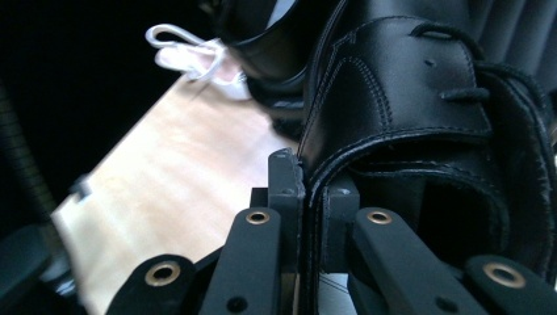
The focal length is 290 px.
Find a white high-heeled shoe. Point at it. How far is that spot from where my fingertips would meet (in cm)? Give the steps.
Where the fingertips would meet: at (300, 174), depth ~ 11.2 cm
White high-heeled shoe: at (201, 59), depth ~ 46.4 cm
Ahead = object depth - fingertip depth = 46.4 - 11.2 = 35.2 cm
Right of the fingertips ~ -13.3 cm
Down from the fingertips ~ -16.6 cm
Distance = sqrt(ahead**2 + right**2 + down**2) = sqrt(35.2**2 + (-13.3)**2 + (-16.6)**2) = 41.1 cm
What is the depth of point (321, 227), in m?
0.082
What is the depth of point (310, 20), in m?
0.220
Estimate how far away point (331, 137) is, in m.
0.086
